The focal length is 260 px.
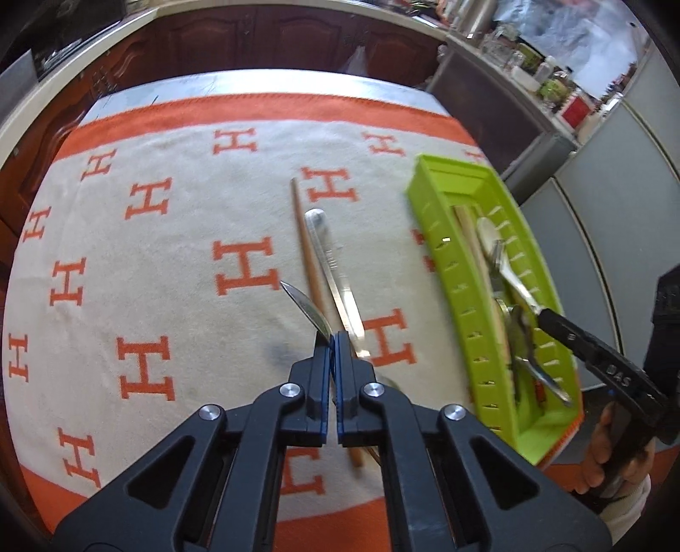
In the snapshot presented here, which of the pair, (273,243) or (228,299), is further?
(273,243)

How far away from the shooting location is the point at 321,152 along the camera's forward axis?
0.844ft

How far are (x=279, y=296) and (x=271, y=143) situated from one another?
0.167 metres

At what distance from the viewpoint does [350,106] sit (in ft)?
1.042

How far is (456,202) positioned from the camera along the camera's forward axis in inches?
10.72

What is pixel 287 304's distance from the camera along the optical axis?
0.180 metres

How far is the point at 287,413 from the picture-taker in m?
0.070

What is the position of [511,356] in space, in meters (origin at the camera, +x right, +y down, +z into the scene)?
(0.169, 0.086, 0.195)

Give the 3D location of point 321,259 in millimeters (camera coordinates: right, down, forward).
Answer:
(-9, -6, 201)

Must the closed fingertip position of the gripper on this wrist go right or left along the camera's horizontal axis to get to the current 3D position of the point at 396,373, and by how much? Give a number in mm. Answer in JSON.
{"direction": "right", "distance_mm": 46}

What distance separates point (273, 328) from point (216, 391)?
5.9cm

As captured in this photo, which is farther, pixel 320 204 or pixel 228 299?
pixel 320 204

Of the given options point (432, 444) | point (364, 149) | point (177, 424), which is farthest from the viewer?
point (364, 149)

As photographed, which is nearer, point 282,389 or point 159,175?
point 282,389

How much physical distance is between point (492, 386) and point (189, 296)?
0.759ft

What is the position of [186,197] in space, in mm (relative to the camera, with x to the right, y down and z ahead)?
(-129, -61, 199)

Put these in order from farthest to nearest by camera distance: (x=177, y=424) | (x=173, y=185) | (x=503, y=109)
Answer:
(x=503, y=109), (x=173, y=185), (x=177, y=424)

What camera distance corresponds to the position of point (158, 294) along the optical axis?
0.159 m

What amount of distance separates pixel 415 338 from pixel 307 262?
102 mm

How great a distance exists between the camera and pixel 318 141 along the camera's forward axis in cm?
26.5

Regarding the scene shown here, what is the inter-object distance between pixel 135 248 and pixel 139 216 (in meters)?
0.033

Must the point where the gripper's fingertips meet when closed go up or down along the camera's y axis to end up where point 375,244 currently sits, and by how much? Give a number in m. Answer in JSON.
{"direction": "up", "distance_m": 0.054}

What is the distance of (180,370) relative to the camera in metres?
0.142

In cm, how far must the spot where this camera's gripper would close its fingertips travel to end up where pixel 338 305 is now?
5.8

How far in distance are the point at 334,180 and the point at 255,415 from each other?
0.723 feet

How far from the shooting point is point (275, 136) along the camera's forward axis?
0.837 ft

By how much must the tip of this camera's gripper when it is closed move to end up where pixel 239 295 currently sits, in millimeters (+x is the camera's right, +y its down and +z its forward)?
(-65, -14, 44)
